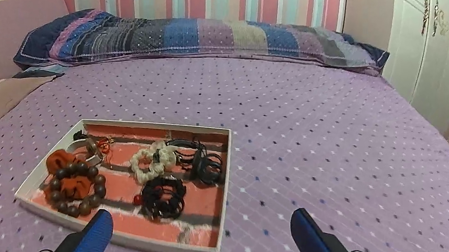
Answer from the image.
(1) How wide does the cream scrunchie near (167, 157) measure? Measure in inches. Number only.
Solution: 3.3
(2) Along the viewing direction, how far away is the cream scrunchie near (167, 157)? Measure in inches. Number only.
Solution: 13.4
(3) If you stretched a string from the cream scrunchie near (167, 157) straight to the black scrunchie near (157, 208), how long would it be? Measure in inches. Number only.
Solution: 3.4
(4) Give me the depth of the black scrunchie near (157, 208). Measure in inches. Number only.
Solution: 11.5
